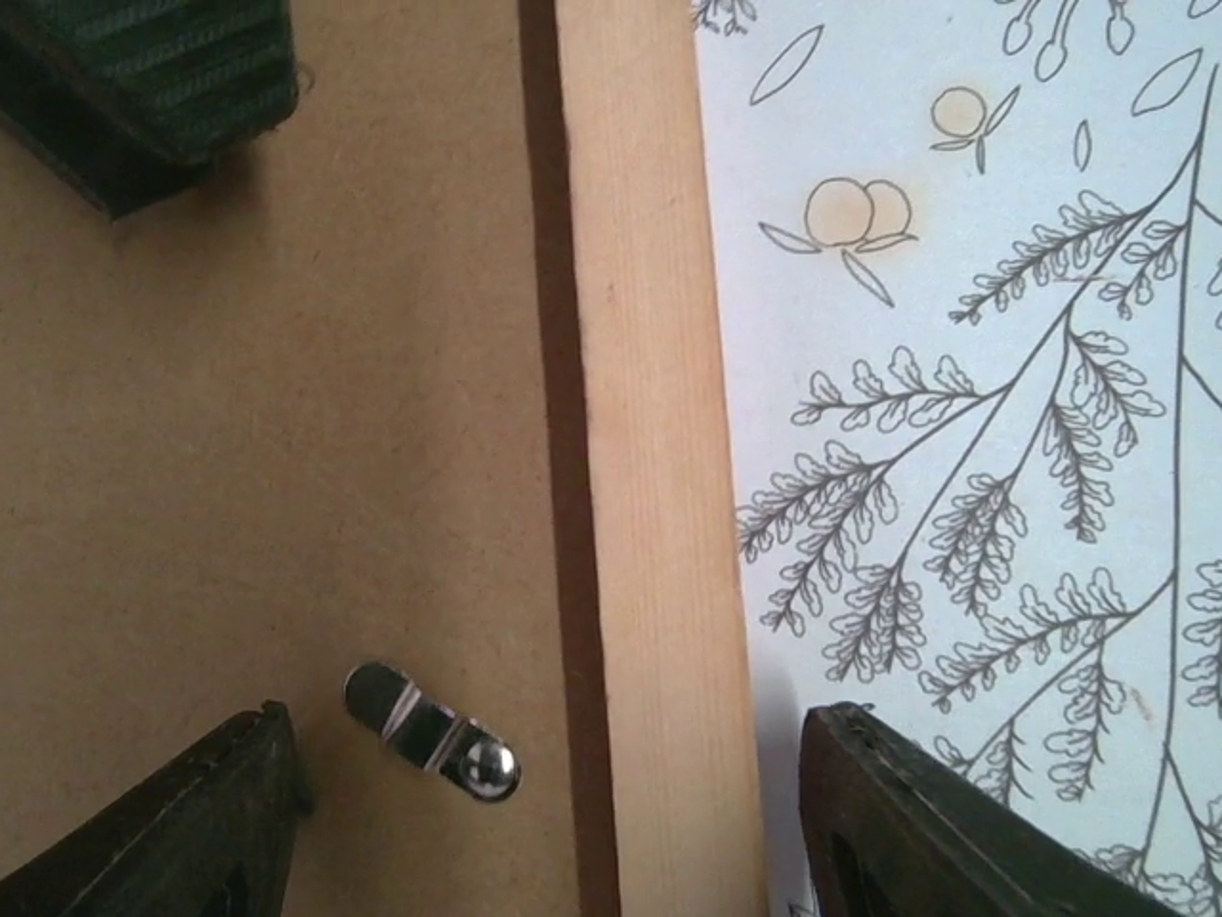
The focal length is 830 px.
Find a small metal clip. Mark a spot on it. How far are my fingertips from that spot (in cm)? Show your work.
Where the fingertips would meet: pixel (548, 755), depth ≈ 9.5 cm
Small metal clip: pixel (442, 740), depth ≈ 9.5 cm
Ahead = object depth - fingertip depth = 9.5 - 9.5 = 0.0 cm
Right of the fingertips ≈ -1.2 cm
Down from the fingertips ≈ -0.2 cm
Total distance = √(ahead² + right² + down²) = √(0.0² + (-1.2)² + (-0.2)²) = 1.2 cm
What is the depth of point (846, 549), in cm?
10.4
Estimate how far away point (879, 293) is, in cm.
10.6
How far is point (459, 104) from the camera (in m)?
0.105
